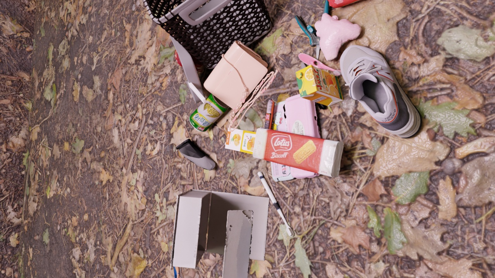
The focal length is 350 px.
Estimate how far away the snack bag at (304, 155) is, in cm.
80.4
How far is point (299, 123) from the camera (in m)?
0.841
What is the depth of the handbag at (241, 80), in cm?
89.9
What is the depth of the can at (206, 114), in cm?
104.6
